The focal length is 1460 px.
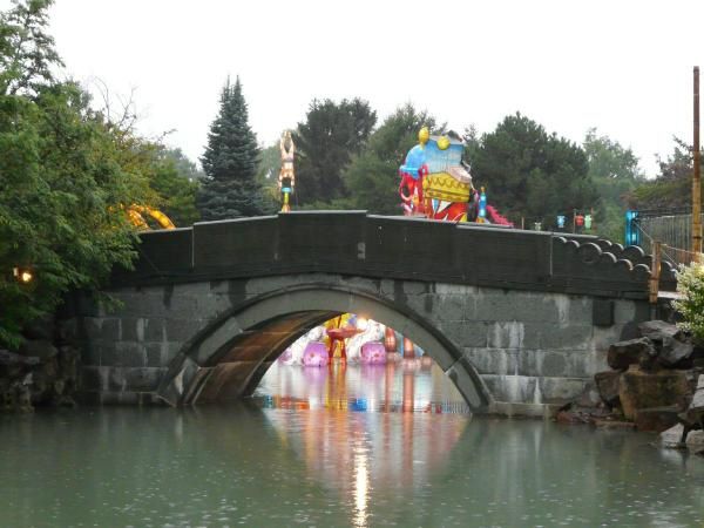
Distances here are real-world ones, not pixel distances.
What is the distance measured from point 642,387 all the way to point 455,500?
6.41 metres

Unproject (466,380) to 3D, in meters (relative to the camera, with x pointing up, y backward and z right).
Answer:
(-1.86, -23.17, 1.82)

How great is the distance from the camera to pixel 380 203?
7888 cm

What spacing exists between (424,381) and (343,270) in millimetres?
14681

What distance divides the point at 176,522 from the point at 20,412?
11.1m

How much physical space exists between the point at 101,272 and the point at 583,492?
11477 millimetres

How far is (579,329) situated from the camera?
2230 cm

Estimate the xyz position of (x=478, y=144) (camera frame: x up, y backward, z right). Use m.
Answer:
(6.32, -77.31, 6.69)

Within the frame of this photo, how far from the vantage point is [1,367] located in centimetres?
2402

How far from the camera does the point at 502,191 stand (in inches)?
2840

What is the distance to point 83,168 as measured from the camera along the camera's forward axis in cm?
2375

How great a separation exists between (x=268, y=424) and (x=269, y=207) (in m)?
39.8

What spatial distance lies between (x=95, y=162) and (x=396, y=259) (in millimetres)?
5309

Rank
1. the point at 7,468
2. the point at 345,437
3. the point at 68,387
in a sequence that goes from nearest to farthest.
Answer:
the point at 7,468 → the point at 345,437 → the point at 68,387

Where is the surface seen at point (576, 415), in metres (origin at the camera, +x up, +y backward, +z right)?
(-2.30, -22.03, 3.40)

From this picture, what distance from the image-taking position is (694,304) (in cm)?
2022

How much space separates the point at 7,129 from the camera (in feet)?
73.3

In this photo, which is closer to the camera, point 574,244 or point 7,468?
point 7,468

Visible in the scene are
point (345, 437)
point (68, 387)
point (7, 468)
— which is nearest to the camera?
point (7, 468)

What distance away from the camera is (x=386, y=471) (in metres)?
17.3

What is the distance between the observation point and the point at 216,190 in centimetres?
6050

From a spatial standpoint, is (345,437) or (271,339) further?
(271,339)
